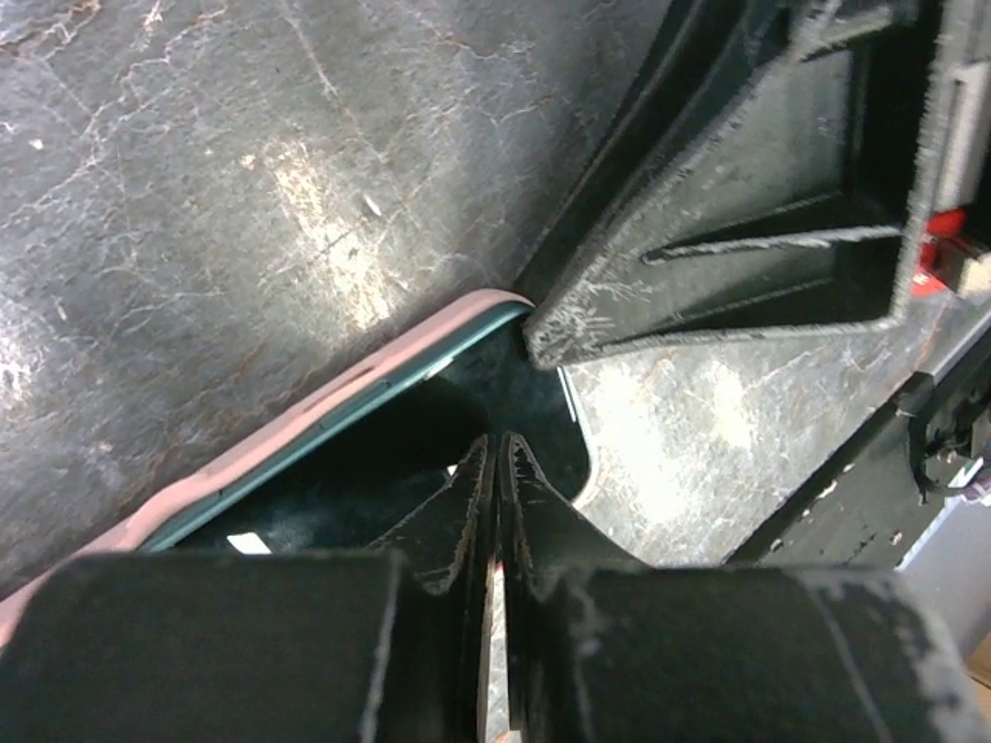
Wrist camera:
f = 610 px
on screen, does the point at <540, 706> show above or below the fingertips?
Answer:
below
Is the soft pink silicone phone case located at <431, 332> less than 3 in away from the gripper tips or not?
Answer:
yes
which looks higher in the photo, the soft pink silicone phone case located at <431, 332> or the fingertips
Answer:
the soft pink silicone phone case located at <431, 332>
